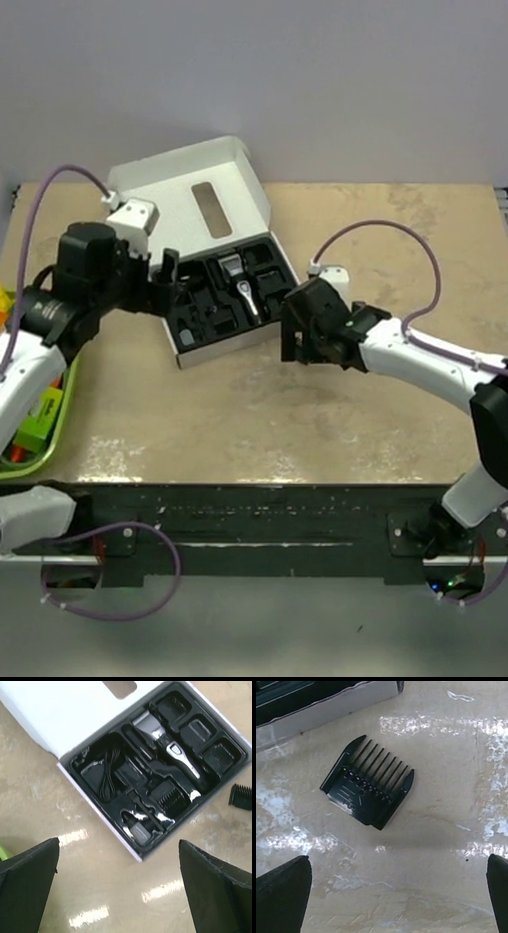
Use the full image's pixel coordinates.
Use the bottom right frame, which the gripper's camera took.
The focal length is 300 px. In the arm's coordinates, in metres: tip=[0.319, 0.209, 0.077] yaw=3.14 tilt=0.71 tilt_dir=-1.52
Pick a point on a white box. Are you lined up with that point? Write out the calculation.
White box: pixel (303, 710)
Where the gripper would land if lowered straight down: (404, 836)
Offset right in the image ~ -0.046 m
Offset up in the image ~ 0.074 m
Image right, in the arm's axes = (cos(yaw), sin(yaw)) = (cos(3.14), sin(3.14)) = (-1.000, 0.002)
Image up, in the arm's axes = (-sin(yaw), cos(yaw)) = (-0.002, -1.000)
Move = offset right * image right + offset up * image up = -0.046 * (-1.000, 0.002) + 0.074 * (-0.002, -1.000) = (0.046, -0.074) m
Goal = tip + move = (0.319, 0.209) + (0.046, -0.074) = (0.365, 0.135) m
Distance to move = sqrt(0.046**2 + (-0.074)**2) = 0.087 m
Lined up (within 0.02 m)? 0.087 >= 0.02, so no
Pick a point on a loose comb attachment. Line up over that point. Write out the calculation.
Loose comb attachment: pixel (368, 782)
Where the gripper would land if lowered straight down: (404, 836)
Offset right in the image ~ -0.022 m
Offset up in the image ~ 0.038 m
Image right, in the arm's axes = (cos(yaw), sin(yaw)) = (cos(3.14), sin(3.14)) = (-1.000, 0.002)
Image up, in the arm's axes = (-sin(yaw), cos(yaw)) = (-0.002, -1.000)
Move = offset right * image right + offset up * image up = -0.022 * (-1.000, 0.002) + 0.038 * (-0.002, -1.000) = (0.022, -0.038) m
Goal = tip + move = (0.319, 0.209) + (0.022, -0.038) = (0.341, 0.171) m
Distance to move = sqrt(0.022**2 + (-0.038)**2) = 0.044 m
Already lined up (within 0.02 m)? 0.044 >= 0.02, so no
